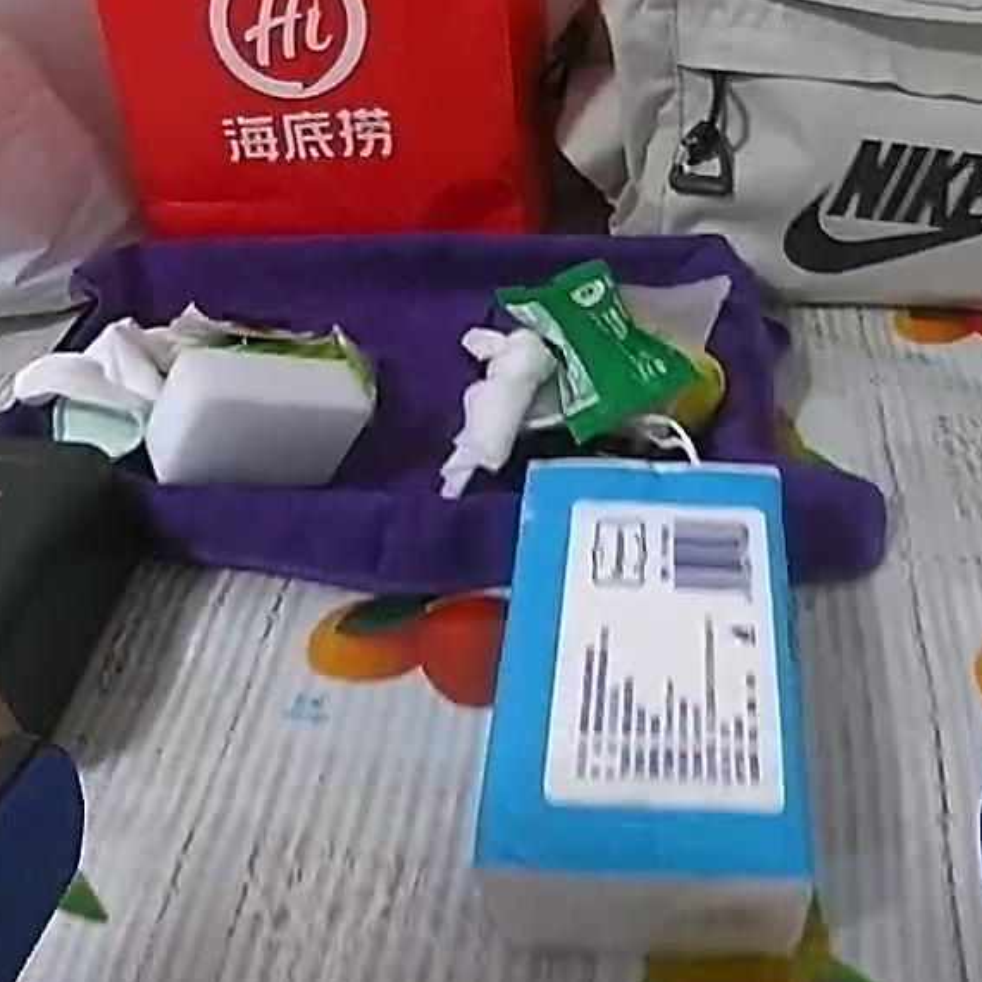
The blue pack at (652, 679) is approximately 0.087 m in width.
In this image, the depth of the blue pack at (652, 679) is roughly 0.294 m.
